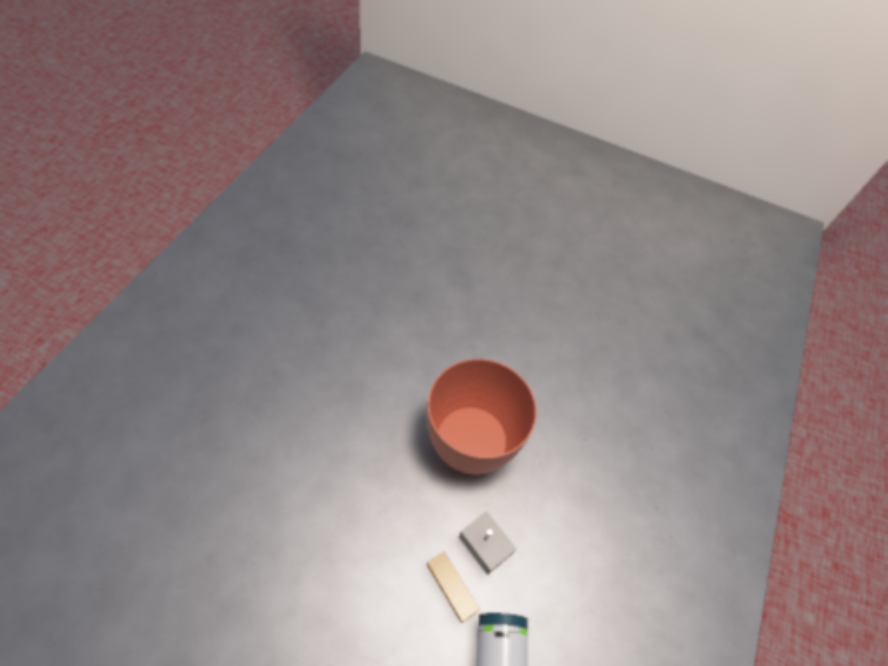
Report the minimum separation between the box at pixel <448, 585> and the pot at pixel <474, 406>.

0.12 m

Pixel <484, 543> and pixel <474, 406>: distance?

0.23 m

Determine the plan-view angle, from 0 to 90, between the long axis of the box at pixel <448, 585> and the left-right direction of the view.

57 deg

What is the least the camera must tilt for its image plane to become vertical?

57 deg

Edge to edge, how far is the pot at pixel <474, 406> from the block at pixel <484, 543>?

0.06 m

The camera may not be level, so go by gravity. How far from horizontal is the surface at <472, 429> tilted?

0 deg

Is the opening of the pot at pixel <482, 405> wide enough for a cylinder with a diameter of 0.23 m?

no

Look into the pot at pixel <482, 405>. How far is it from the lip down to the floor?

0.12 m

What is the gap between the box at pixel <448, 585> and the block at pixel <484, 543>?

0.03 m

